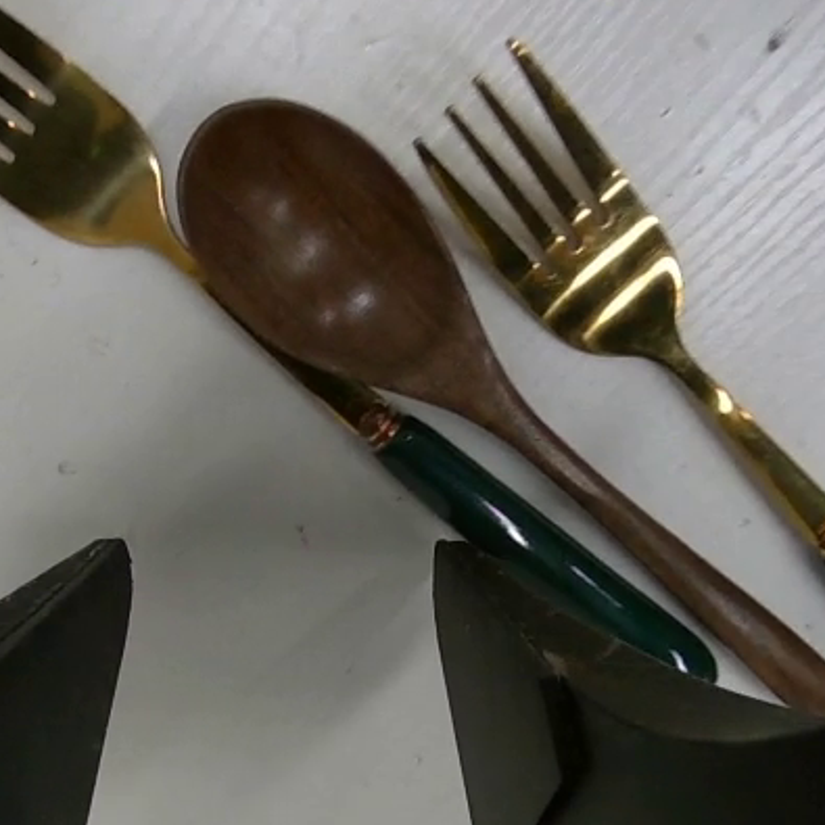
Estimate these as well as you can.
The camera sees the brown utensil handle at a depth of 16 cm.
For the fingers to line up with the brown utensil handle, the hand should shift 10 cm right.
The gap from the gripper tips to the spoon is around 6 cm.
